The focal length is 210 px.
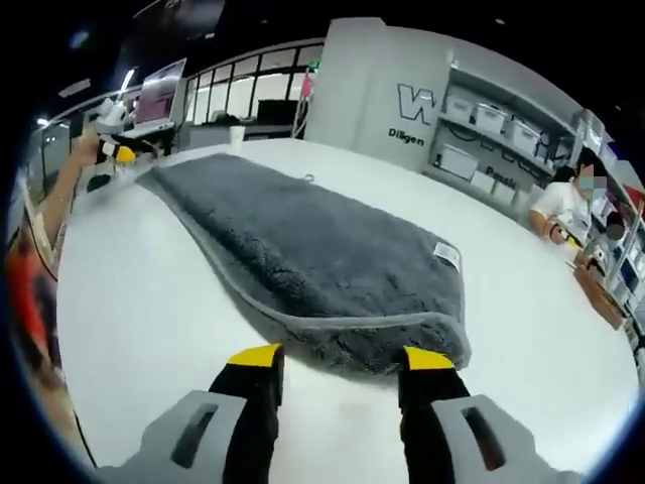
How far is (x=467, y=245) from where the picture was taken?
0.360 metres

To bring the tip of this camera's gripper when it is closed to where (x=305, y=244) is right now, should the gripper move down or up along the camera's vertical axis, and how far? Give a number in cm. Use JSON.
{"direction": "up", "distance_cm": 6.4}

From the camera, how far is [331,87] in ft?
7.191

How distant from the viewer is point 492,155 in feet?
5.883

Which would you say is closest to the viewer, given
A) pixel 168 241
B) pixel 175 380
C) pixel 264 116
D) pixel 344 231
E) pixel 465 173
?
pixel 175 380

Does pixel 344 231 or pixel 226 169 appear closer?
pixel 344 231

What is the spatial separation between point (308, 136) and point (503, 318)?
300.3cm

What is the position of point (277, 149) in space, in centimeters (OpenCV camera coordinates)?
(-22.7, -41.4, 77.9)

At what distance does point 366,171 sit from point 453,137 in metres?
2.106

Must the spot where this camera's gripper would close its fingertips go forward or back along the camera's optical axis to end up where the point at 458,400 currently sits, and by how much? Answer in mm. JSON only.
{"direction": "back", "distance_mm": 70}

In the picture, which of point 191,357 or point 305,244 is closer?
point 191,357

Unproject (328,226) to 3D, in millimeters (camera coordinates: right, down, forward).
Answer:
(-8, -35, 295)

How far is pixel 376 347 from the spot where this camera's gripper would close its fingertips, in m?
0.020

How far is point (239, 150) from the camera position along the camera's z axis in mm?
687

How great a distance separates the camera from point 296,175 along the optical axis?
486 mm

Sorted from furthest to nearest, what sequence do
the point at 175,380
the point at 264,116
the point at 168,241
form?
the point at 264,116
the point at 168,241
the point at 175,380

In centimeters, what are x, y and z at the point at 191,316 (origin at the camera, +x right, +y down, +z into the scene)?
(-11.7, 5.3, 14.2)

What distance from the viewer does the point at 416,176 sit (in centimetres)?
83.3

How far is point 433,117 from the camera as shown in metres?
1.955

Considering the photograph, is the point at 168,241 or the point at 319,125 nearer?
the point at 168,241

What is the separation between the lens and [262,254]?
20.7 centimetres

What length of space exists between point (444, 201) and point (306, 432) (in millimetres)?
687

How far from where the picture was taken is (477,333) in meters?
0.182

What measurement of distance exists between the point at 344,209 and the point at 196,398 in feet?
1.102

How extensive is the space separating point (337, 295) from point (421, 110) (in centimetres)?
271.1

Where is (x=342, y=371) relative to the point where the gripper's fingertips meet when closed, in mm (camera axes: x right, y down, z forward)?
(-5, 31, 9)

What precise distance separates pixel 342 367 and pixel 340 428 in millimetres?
47
